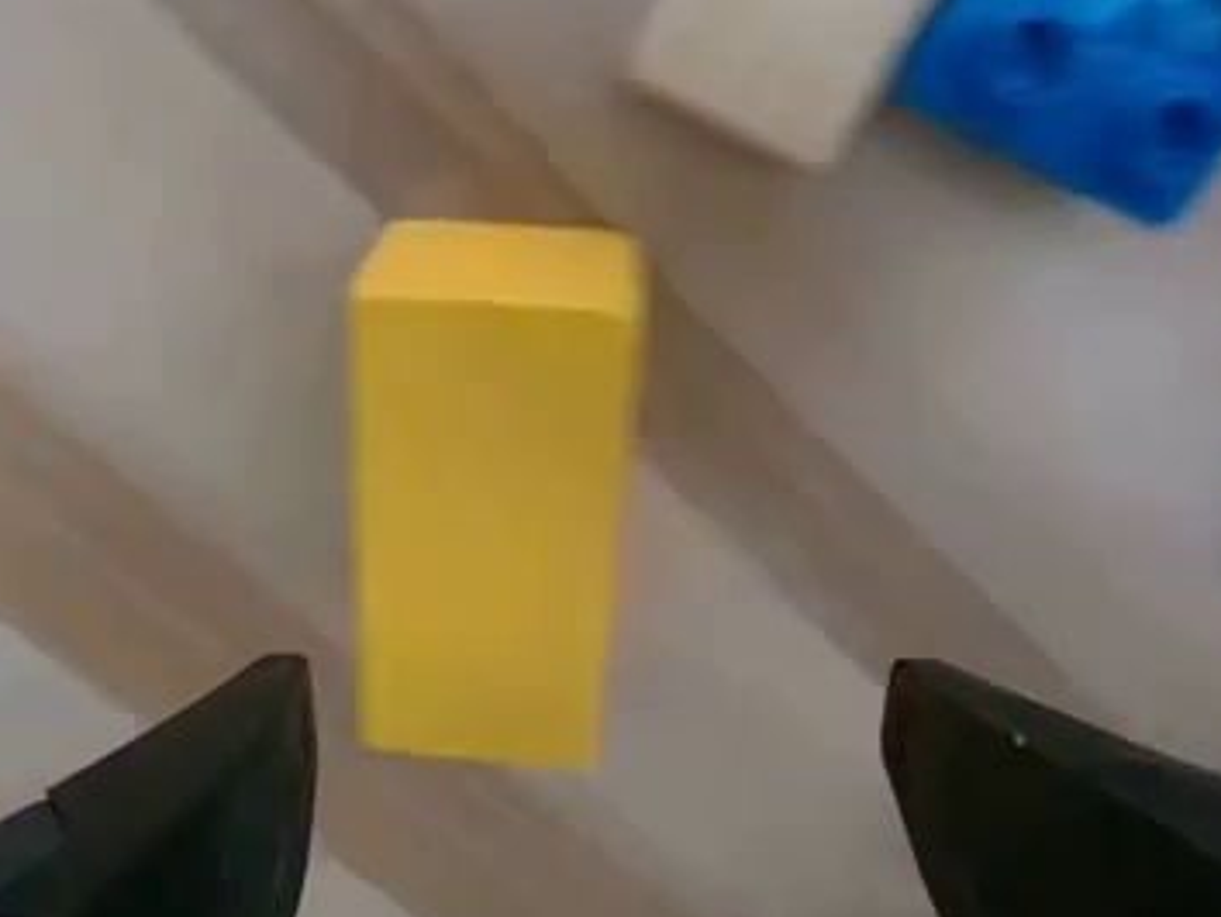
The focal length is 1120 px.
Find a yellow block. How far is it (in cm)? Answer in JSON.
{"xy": [494, 491], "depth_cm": 12.5}
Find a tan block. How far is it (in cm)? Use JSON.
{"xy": [805, 12], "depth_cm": 11.1}
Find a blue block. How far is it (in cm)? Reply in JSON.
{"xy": [1150, 25], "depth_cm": 10.3}
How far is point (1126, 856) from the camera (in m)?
0.072
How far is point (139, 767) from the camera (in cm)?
8.0
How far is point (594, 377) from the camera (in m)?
0.118
